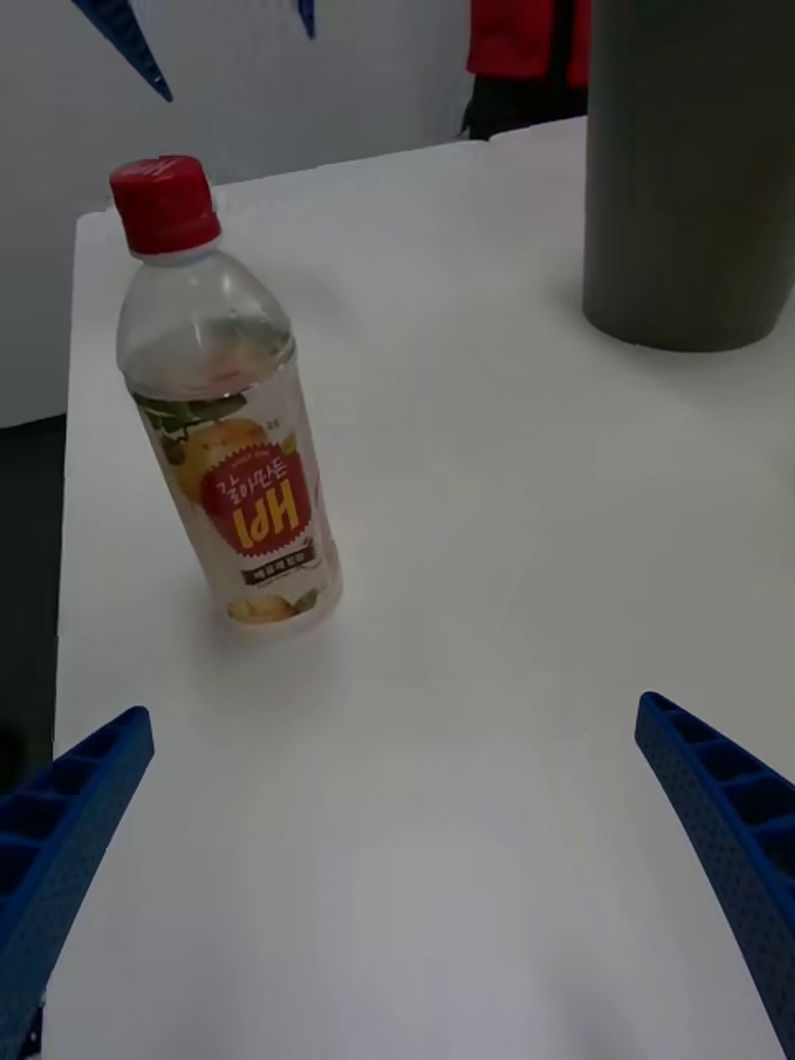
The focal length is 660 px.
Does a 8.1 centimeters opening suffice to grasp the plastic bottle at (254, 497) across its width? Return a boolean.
True

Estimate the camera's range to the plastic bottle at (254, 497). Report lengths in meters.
Close to 0.265 meters.

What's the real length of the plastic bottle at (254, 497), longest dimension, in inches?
It comes to about 7.7 inches.

